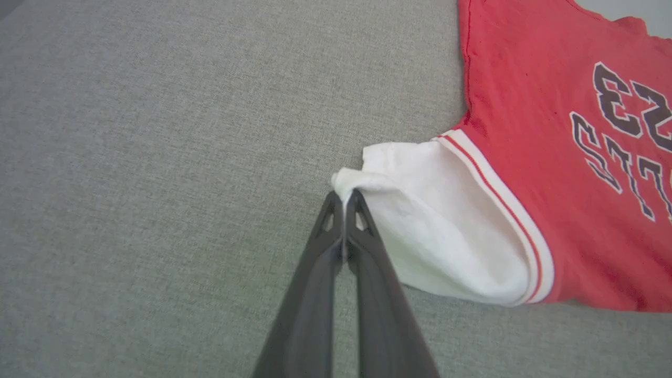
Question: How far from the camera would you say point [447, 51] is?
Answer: About 20.0 cm.

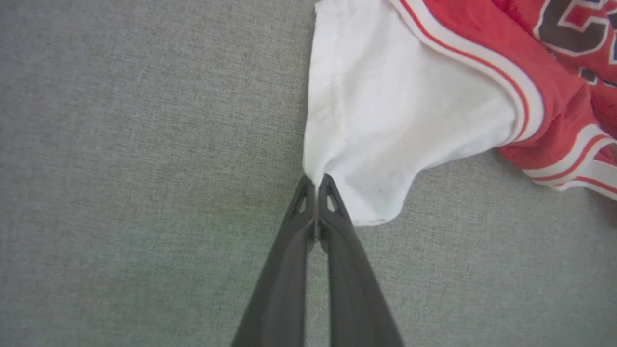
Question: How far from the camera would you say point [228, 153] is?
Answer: About 11.8 cm.

